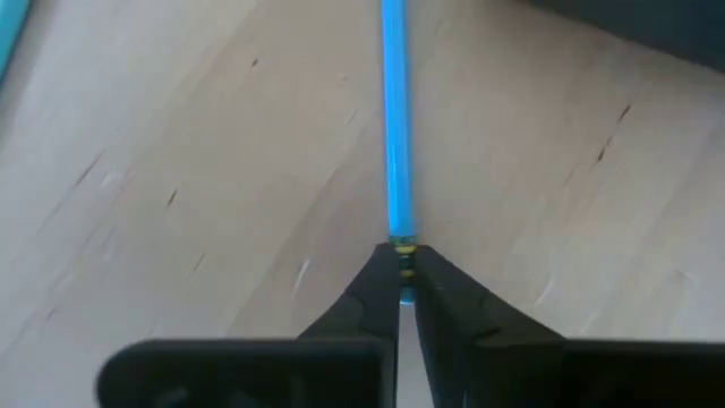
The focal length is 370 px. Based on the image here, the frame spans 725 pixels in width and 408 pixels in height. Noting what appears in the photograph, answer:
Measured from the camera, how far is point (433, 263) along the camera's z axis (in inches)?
3.32

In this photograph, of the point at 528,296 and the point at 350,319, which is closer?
the point at 350,319

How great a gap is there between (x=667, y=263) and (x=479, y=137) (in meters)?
0.054

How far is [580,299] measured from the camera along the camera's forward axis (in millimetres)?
87

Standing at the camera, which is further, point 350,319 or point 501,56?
point 501,56

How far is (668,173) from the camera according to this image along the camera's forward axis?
8.6 centimetres

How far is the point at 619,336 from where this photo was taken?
0.087m

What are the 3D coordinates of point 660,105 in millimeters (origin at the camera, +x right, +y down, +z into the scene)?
(72, -23, 87)

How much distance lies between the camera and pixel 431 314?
0.071 metres

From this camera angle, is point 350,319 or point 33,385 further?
point 33,385

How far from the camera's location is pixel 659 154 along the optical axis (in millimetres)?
87

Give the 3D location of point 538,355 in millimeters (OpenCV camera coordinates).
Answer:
(18, 15, 36)

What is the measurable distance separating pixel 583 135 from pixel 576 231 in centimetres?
2.3

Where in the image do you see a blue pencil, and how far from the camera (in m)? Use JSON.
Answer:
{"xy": [395, 137], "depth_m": 0.088}

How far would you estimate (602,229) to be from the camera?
87 mm

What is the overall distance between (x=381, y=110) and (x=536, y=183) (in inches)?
1.62

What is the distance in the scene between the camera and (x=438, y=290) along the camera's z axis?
7.1 centimetres

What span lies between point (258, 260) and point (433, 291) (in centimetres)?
4.2
